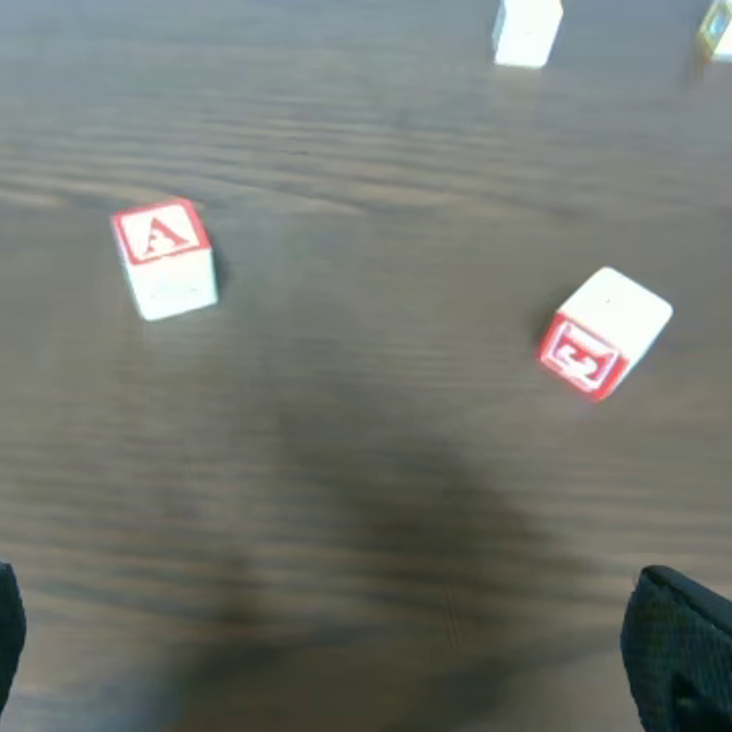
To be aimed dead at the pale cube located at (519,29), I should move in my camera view up.
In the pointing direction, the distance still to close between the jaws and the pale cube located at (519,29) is 0.34 m.
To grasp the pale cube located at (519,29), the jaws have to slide right.
